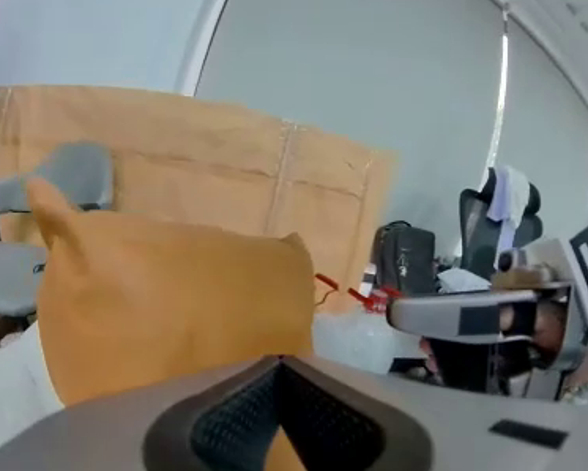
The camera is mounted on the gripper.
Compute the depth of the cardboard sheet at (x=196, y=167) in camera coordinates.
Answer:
738 mm
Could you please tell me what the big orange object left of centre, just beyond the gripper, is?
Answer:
An orange cushion
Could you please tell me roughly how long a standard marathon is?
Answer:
A standard marathon is about 42.2 kilometres long.
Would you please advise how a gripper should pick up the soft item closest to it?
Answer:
Pinch a fold of fabric near a corner or edge, close firmly, and lift slowly so it doesn't slip.
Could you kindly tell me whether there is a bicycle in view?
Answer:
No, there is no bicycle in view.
